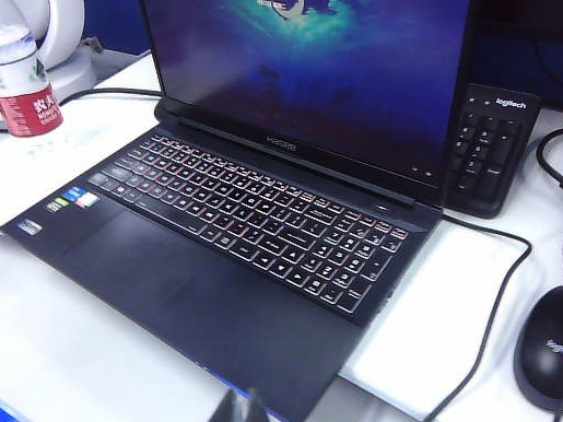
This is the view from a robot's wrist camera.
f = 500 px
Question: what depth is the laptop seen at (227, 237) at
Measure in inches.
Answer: 18 in.

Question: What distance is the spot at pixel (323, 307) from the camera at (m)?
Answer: 0.39 m.

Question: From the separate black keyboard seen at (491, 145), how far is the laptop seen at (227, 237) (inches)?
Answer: 11 in.

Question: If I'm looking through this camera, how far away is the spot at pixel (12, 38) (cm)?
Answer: 53 cm.

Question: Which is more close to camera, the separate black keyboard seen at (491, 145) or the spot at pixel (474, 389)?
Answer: The spot at pixel (474, 389).

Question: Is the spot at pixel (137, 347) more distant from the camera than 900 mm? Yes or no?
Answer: No.

